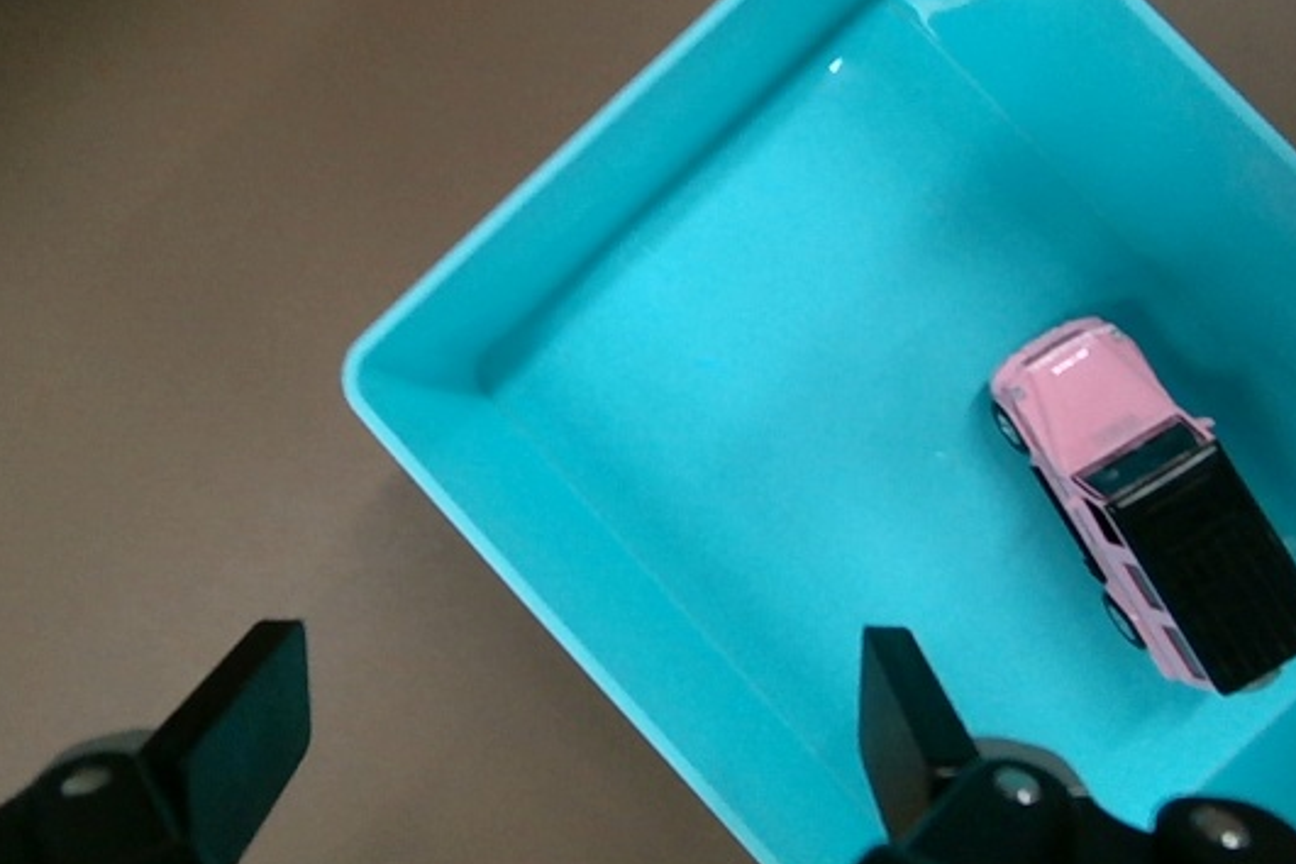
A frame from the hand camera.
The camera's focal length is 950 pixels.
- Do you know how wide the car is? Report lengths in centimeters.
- approx. 6.0 cm
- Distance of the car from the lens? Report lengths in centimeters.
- approx. 29.7 cm
